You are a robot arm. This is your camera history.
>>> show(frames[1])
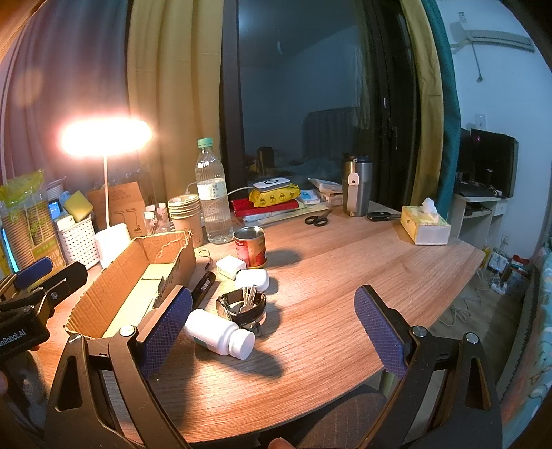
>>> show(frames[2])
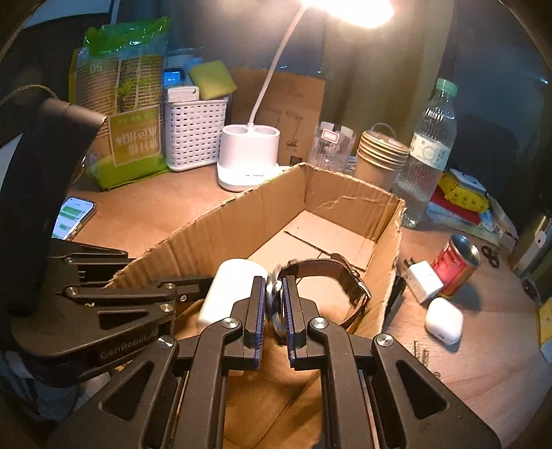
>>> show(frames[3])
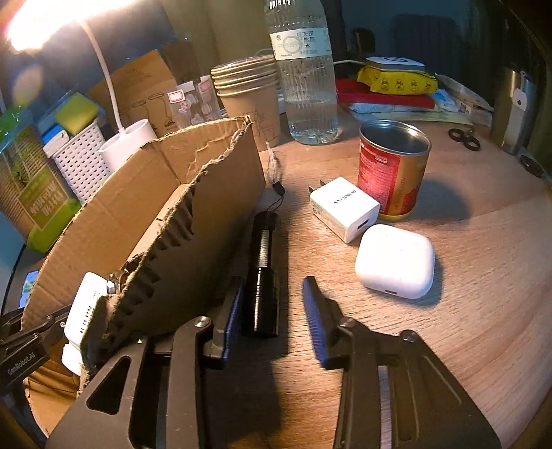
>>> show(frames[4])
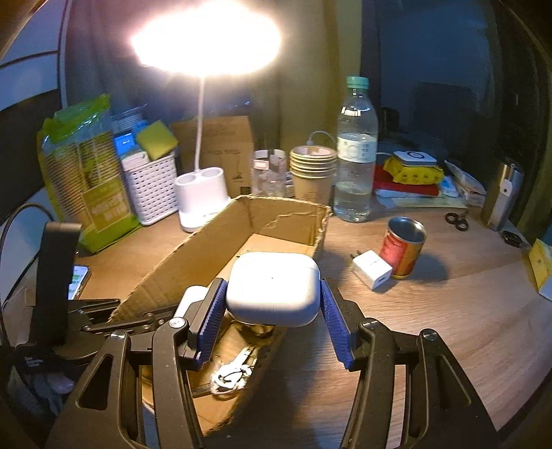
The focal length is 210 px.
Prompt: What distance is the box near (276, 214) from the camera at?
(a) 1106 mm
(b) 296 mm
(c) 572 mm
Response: (b)

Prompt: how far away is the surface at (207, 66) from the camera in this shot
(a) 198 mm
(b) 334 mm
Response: (a)

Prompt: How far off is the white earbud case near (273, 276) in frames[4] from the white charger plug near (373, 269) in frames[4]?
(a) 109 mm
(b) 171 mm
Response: (b)

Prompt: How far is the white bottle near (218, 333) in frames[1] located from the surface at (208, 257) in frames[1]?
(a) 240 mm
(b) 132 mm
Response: (a)

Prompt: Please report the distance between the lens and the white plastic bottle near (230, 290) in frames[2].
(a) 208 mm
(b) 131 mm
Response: (b)

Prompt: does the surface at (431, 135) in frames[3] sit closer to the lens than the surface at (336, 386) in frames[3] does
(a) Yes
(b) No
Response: (b)

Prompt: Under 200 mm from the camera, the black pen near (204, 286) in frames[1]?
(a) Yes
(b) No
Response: (b)

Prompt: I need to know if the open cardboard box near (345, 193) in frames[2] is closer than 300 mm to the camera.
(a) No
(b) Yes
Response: (b)

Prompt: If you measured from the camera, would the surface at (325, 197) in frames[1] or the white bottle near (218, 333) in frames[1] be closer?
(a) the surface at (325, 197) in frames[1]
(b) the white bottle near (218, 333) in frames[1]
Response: (b)

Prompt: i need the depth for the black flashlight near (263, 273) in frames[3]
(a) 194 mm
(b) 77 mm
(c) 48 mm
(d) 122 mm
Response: (d)

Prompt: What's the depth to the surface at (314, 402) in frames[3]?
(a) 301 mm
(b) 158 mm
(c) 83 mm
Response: (c)

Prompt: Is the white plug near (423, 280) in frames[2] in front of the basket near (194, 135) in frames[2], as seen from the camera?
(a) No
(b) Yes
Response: (b)

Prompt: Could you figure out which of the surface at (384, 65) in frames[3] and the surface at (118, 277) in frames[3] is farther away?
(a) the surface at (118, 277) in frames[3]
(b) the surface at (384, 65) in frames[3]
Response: (b)

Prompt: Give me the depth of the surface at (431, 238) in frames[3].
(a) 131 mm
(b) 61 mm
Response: (a)

